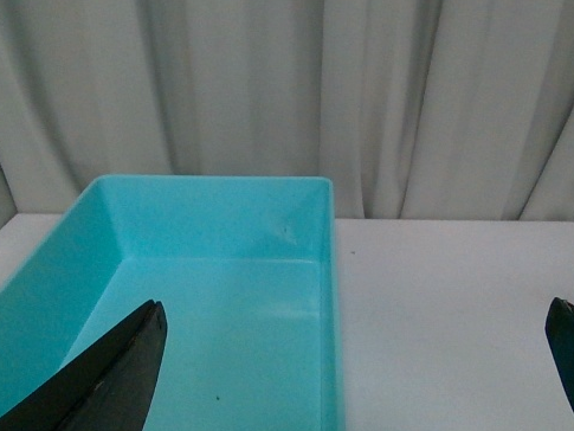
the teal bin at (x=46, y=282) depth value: 40 cm
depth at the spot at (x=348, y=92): 49 cm
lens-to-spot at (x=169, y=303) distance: 48 cm
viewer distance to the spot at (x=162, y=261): 53 cm
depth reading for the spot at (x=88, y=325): 46 cm
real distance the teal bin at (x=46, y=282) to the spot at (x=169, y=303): 12 cm
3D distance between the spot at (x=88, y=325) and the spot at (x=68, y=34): 30 cm
